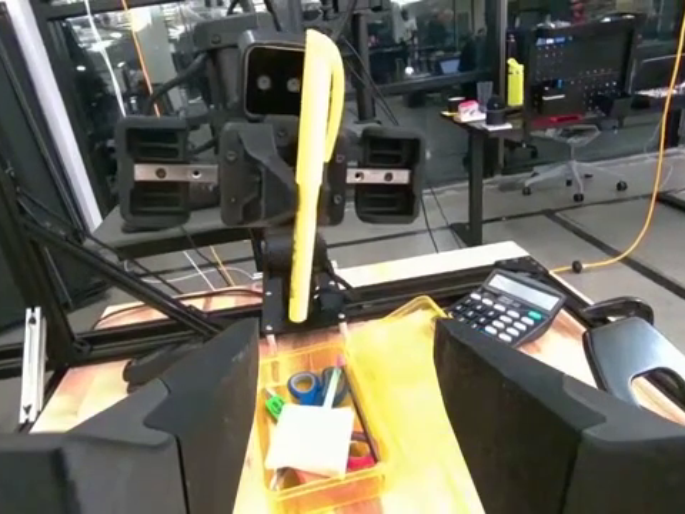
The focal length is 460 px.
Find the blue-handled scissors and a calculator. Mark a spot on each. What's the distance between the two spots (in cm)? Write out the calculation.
Blue-handled scissors: pixel (307, 384), depth ≈ 56.1 cm
Calculator: pixel (510, 309), depth ≈ 61.4 cm
Offset across the image ≈ 28.3 cm
Depth offset = 61.4 − 56.1 = 5.3 cm
Straight-line distance = √(offset across the image² + depth offset²) = √(28.3² + 5.3²) = 28.8 cm
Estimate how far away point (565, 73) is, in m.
2.050
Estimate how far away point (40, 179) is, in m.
2.874
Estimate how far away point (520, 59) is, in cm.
242.6
